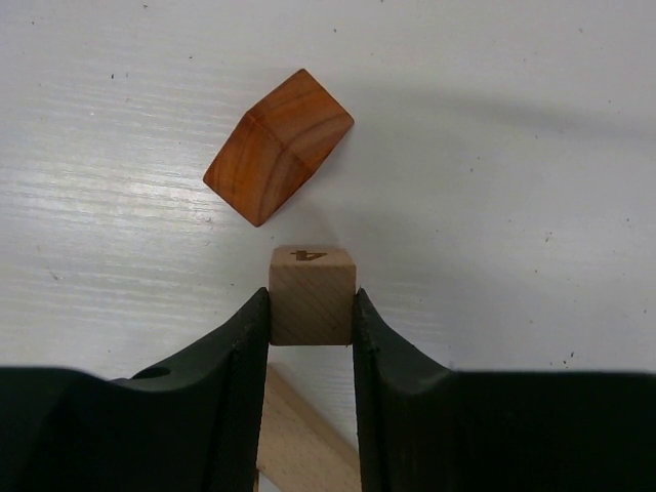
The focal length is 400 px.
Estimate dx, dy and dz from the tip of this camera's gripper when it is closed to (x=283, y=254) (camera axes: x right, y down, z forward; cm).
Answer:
(-1.1, -1.5, 0.3)

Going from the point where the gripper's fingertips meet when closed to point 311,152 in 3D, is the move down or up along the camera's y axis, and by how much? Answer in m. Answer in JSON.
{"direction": "up", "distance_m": 0.050}

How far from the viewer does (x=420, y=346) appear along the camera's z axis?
0.601ft

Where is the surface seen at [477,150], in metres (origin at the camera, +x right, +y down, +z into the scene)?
(0.064, -0.042, 0.171)

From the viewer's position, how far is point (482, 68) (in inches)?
6.51

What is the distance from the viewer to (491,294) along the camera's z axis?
0.601 ft

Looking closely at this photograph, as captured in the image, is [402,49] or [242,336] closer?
[242,336]

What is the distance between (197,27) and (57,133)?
66 millimetres

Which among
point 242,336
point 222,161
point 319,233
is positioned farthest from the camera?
point 319,233

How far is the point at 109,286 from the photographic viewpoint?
6.35 inches

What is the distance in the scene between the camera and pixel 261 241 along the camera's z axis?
166mm

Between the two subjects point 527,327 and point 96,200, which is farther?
point 527,327

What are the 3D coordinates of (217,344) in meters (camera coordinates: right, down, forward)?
(-0.025, 0.022, 0.092)

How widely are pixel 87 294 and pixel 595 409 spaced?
175mm

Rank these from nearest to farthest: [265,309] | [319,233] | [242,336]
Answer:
1. [242,336]
2. [265,309]
3. [319,233]

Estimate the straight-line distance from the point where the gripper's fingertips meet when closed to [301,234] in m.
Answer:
0.030

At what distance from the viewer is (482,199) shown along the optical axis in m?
0.175

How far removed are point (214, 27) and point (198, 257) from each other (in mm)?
89

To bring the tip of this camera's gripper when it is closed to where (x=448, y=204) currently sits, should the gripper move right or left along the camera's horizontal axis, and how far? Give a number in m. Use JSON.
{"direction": "right", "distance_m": 0.058}

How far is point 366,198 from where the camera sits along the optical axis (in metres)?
0.169

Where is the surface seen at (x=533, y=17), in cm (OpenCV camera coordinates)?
(8.5, -9.6, 16.4)

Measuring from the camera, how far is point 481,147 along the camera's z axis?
6.73 inches

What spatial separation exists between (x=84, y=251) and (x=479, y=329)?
17.2 cm

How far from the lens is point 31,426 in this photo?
31mm

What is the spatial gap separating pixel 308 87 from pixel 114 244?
0.321ft

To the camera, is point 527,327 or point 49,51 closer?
point 49,51
